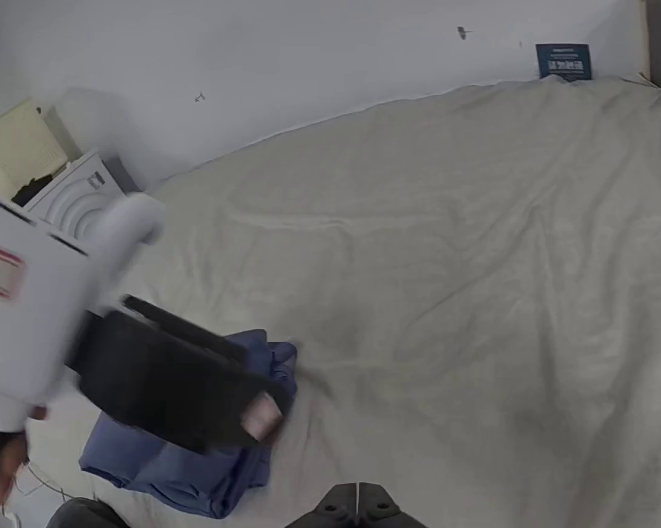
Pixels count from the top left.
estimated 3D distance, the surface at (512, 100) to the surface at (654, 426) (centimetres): 75.6
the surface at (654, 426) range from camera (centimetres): 14.4
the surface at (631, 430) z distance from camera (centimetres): 15.1
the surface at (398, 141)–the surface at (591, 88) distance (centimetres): 56.7
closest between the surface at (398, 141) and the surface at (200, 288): surface at (200, 288)
